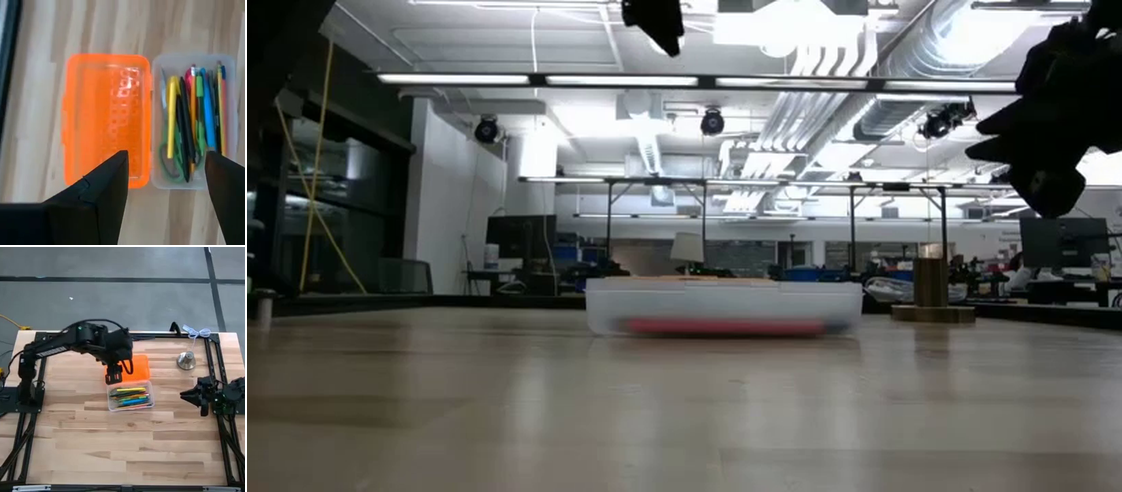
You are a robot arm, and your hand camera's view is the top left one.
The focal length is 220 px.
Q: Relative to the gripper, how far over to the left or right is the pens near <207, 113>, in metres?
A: 0.080 right
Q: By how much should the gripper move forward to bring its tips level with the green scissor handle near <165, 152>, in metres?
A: 0.233
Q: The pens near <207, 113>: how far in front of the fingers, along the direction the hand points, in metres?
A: 0.245
